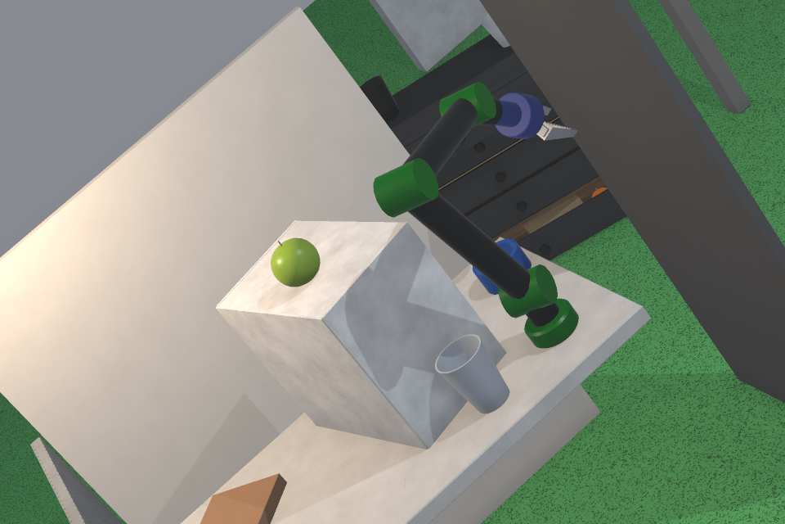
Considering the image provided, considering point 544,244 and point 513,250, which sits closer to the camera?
point 513,250

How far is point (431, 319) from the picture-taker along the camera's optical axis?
254.8 centimetres

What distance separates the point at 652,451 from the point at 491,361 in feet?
2.821

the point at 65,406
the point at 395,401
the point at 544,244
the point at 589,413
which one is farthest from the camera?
the point at 544,244

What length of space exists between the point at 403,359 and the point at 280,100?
0.723 m

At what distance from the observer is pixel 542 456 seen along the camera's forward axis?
3427mm

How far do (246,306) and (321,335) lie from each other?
0.688 ft

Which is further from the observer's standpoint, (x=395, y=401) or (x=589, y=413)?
(x=589, y=413)

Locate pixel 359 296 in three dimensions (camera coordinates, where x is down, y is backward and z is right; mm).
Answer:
(54, -2468, -51)

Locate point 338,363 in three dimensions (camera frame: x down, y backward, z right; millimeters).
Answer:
(161, -2528, -86)

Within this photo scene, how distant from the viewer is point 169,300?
119.43 inches

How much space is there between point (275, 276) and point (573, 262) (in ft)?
5.255

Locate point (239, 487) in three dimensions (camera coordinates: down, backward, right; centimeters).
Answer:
(39.1, -277.2, -26.5)

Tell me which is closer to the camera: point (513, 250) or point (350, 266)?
point (350, 266)

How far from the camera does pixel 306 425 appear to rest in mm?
2856

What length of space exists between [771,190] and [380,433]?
148.3 cm

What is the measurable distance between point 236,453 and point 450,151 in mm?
963

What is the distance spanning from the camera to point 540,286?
2519 mm

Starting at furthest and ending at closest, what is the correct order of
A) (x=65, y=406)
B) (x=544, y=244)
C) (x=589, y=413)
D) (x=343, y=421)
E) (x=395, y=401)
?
1. (x=544, y=244)
2. (x=589, y=413)
3. (x=65, y=406)
4. (x=343, y=421)
5. (x=395, y=401)

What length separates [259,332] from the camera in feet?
8.727

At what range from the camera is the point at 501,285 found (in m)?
2.502

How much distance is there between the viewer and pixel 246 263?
10.088 ft

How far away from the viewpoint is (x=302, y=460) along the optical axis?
276.8 cm
